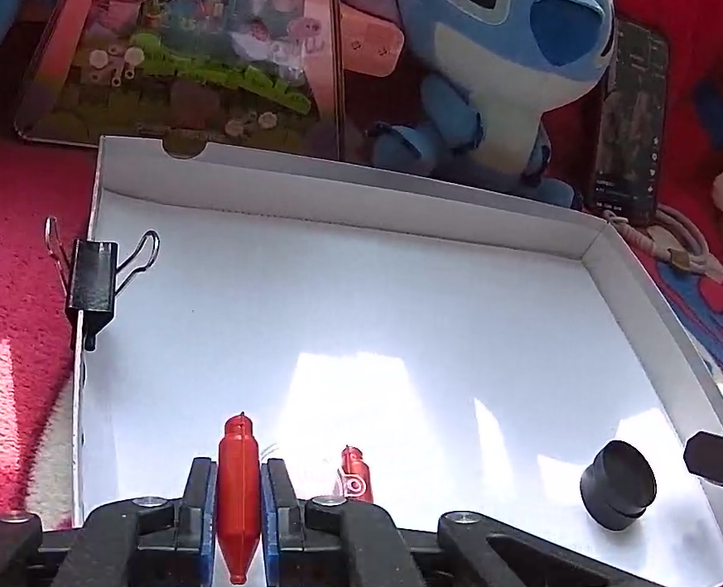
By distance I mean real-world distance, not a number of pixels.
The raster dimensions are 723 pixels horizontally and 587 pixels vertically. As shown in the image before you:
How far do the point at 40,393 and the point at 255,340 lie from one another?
0.084m

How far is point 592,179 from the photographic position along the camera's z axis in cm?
46.4

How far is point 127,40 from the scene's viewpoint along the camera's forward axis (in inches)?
10.80

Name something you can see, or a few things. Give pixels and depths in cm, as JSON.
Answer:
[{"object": "black cap", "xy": [618, 486], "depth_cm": 23.3}, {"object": "red capsule", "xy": [238, 507], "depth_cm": 12.4}, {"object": "white box", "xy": [651, 308], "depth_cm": 33.4}]

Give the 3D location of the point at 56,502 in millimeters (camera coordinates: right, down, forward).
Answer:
(-89, 62, 159)

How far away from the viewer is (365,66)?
13.43 inches

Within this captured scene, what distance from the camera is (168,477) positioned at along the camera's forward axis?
0.583ft

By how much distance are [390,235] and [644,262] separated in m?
0.233

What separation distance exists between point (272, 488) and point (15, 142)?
0.826ft

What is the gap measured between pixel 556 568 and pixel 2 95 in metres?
0.323

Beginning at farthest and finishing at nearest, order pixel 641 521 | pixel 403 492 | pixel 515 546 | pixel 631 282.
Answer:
pixel 631 282 → pixel 641 521 → pixel 403 492 → pixel 515 546

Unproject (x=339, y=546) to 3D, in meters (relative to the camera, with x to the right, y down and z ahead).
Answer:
(-0.003, 0.042, 0.098)

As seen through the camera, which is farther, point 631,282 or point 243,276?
point 631,282

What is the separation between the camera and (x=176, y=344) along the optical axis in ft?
0.712

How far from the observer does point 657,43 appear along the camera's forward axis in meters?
0.451

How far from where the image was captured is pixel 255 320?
24.1 centimetres

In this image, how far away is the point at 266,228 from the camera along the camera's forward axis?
286 millimetres
